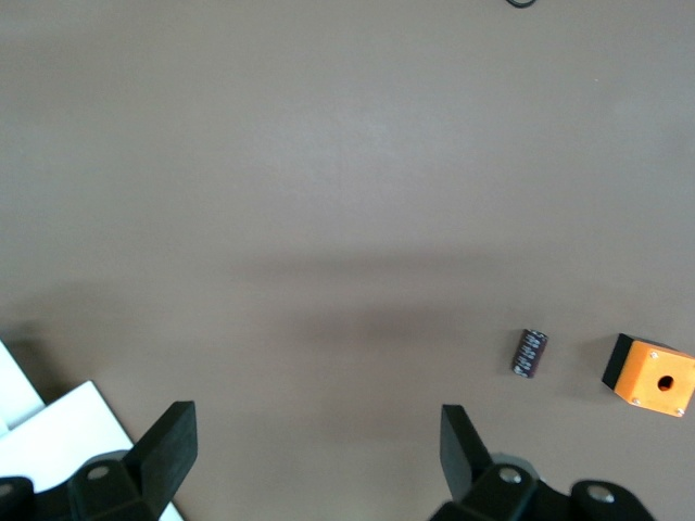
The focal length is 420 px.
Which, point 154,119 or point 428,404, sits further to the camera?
point 428,404

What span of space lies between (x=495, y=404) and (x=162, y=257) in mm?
520

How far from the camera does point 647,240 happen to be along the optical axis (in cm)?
56.1

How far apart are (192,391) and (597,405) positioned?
1.943 feet

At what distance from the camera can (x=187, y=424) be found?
142mm

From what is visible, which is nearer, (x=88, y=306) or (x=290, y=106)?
(x=290, y=106)

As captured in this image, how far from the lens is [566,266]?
22.45 inches

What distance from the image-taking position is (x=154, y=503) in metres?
0.13

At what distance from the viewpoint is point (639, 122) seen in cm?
53.5

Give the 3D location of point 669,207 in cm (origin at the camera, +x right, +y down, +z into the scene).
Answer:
(42.4, -7.2, 55.2)

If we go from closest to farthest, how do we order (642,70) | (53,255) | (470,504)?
(470,504), (642,70), (53,255)

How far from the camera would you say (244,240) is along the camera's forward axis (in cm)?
57.8

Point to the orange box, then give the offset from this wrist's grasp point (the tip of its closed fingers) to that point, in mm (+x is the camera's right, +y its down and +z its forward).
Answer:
(652, 376), offset (395, 85, 366)

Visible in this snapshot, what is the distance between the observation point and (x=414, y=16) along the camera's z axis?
1.714ft

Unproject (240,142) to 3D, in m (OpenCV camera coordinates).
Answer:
(-0.145, -0.159, 0.556)

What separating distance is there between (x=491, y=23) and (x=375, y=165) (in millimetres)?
226

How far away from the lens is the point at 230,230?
22.70 inches

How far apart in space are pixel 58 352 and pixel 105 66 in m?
0.41
